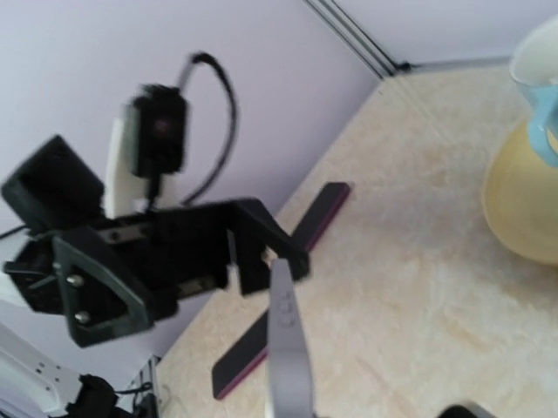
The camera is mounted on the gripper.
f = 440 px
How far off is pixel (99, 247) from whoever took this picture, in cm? 21.8
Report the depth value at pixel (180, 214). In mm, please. 279
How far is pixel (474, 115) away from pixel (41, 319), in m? 0.805
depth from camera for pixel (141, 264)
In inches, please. 10.7
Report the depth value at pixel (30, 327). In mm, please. 768
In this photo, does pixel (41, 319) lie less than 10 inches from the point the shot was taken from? No.
